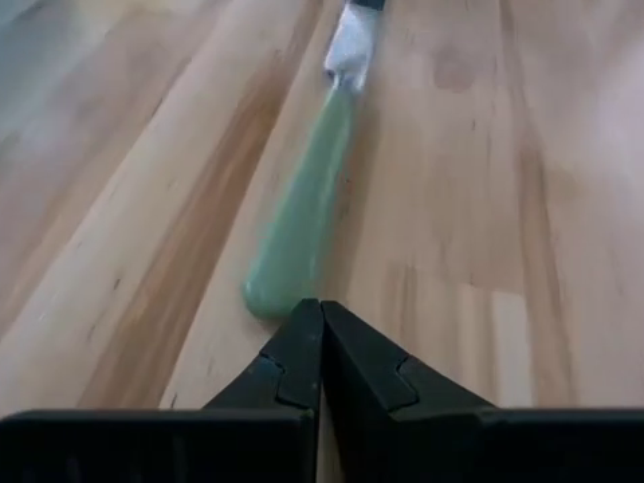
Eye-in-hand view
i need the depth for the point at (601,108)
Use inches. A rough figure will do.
around 8 in

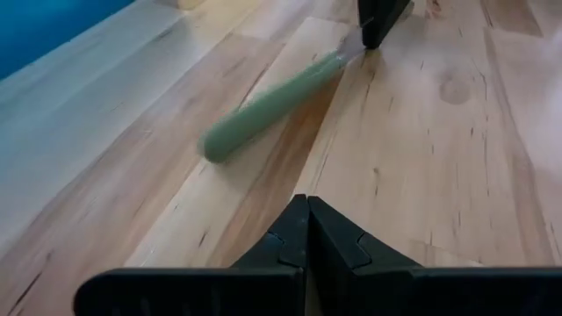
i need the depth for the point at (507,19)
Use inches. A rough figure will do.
around 9 in

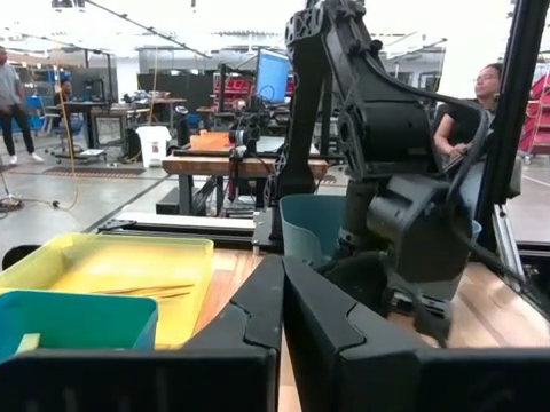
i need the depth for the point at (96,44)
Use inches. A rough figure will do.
around 199 in

